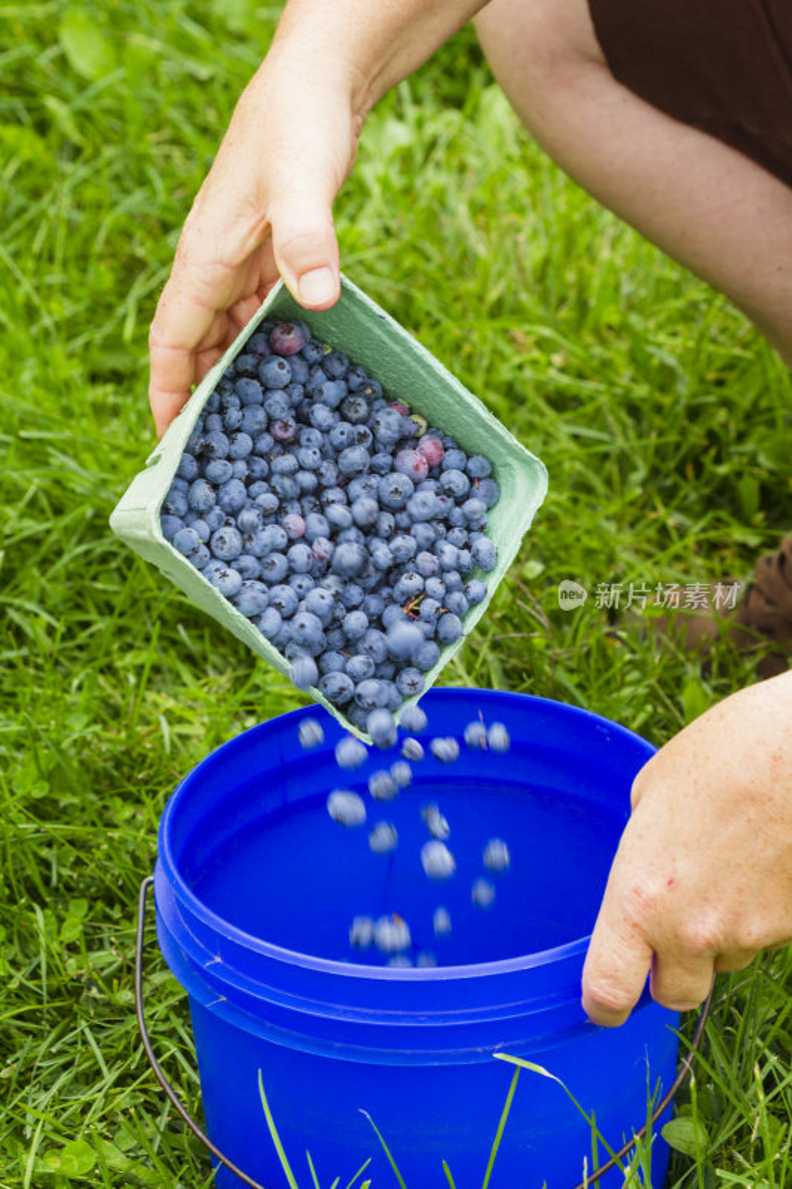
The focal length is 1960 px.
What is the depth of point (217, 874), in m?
0.887
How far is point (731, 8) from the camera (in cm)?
97.0
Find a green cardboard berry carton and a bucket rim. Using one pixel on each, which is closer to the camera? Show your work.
Green cardboard berry carton: at (396, 379), depth: about 88.8 cm
Bucket rim: at (360, 966), depth: about 72.5 cm
Compare the depths: 72.5 < 88.8
Answer: bucket rim
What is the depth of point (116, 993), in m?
0.928
